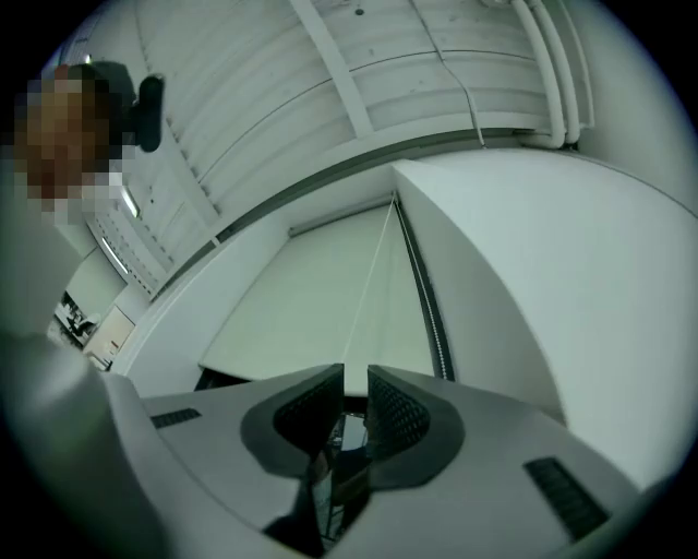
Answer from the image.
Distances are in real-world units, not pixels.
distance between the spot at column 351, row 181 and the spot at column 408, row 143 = 51.1 centimeters
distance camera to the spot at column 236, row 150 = 104.2 centimeters
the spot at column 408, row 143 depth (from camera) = 91.2 centimeters
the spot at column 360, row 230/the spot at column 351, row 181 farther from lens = the spot at column 351, row 181
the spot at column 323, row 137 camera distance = 97.3 centimeters
